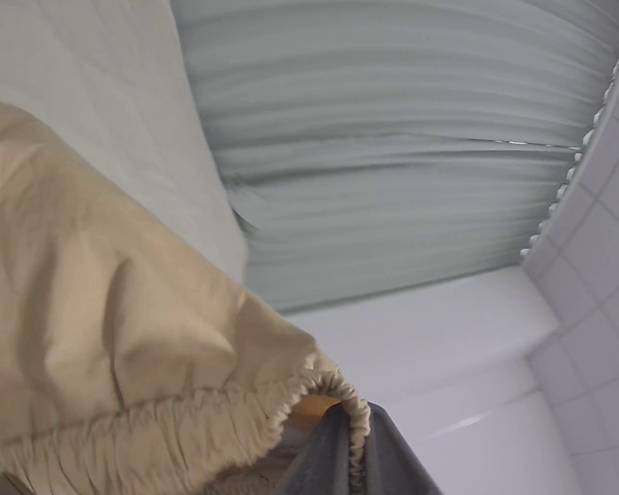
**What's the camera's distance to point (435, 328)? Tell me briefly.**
The image puts point (435, 328) at a depth of 6.1 ft.

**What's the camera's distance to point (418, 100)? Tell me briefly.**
The image puts point (418, 100) at a depth of 3.6 ft.

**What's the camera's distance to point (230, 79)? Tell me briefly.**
The image puts point (230, 79) at a depth of 3.3 ft.

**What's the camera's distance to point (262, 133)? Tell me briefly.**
The image puts point (262, 133) at a depth of 3.9 ft.

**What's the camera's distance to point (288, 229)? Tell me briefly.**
The image puts point (288, 229) at a depth of 5.1 ft.

